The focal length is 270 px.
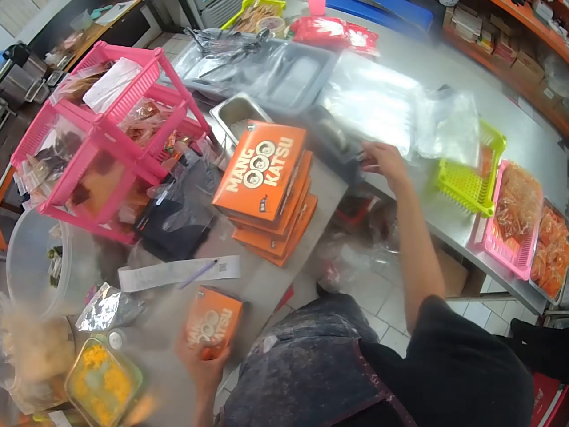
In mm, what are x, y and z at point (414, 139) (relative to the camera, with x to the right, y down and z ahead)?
(360, -208, 679)

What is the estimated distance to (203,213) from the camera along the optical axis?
64.8cm

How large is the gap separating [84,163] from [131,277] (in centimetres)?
29.5

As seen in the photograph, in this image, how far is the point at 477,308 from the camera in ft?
3.903

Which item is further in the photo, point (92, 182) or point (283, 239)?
point (92, 182)

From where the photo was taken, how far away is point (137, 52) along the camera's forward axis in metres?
0.449

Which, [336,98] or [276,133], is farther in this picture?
[336,98]

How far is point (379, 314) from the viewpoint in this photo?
4.136 ft

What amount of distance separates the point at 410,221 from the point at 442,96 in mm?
505

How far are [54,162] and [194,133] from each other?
40.7 centimetres

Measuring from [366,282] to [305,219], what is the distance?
2.517 feet

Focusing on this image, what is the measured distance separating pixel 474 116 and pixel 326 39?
509 millimetres

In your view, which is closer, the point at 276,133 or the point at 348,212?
the point at 276,133

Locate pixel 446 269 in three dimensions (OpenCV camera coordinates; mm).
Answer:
(685, 217, 986)

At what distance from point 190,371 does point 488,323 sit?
1.599 m

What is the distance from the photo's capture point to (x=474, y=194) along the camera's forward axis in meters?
0.633

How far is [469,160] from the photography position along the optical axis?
636 millimetres

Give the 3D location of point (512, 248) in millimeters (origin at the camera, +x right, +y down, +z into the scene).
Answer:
(662, 82, 577)

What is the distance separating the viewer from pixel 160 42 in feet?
6.411

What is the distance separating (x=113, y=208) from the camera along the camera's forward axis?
0.530 m

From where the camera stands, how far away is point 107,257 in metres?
0.570
